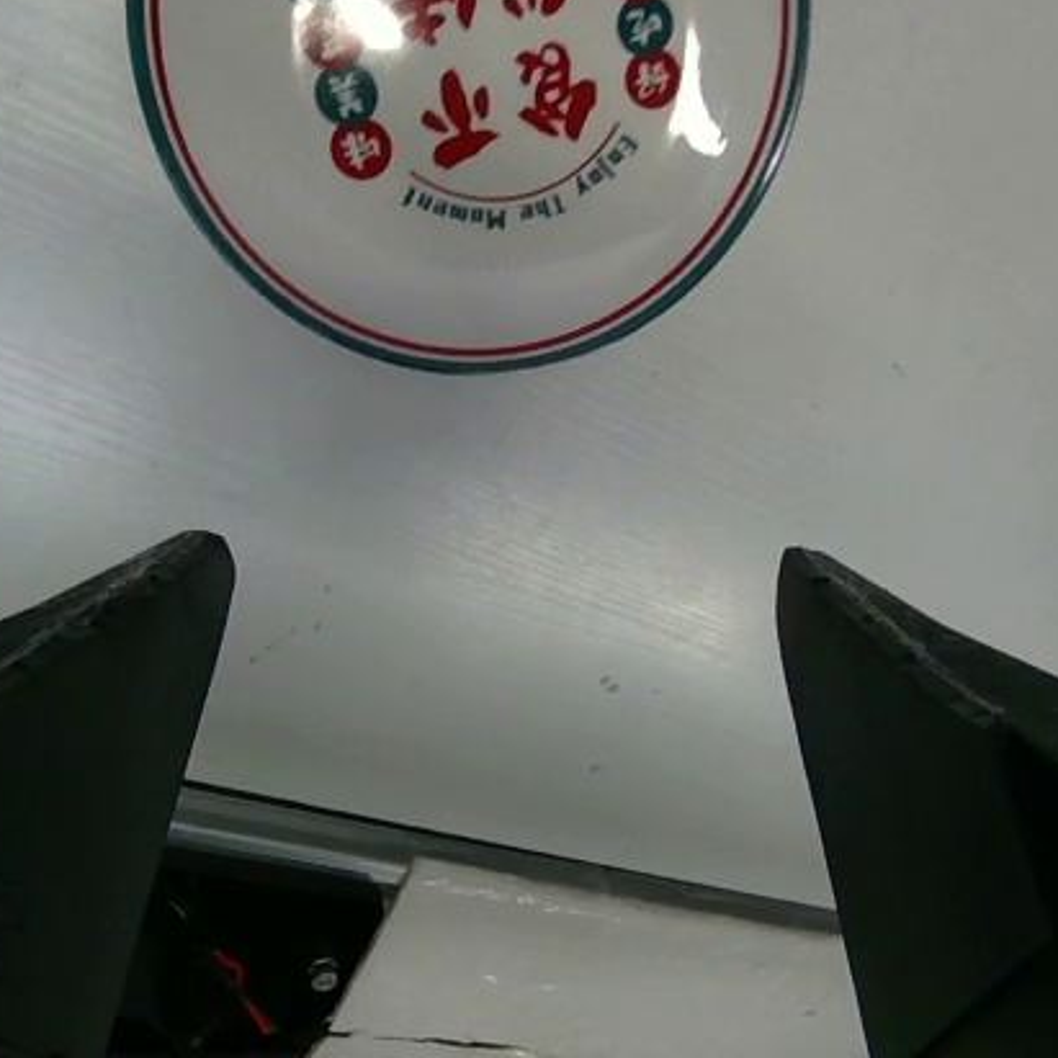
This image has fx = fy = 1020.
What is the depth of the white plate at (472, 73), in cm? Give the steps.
True size ≈ 18.1 cm
Edges: (142, 97), (796, 97)
Size in the image = 796 - 142 = 654 px
Depth = focal length * true size / size in the image = 1020 * 18.1 / 654 = 28.2 cm
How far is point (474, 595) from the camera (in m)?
0.362
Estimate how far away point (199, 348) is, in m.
0.304
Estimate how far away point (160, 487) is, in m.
0.317
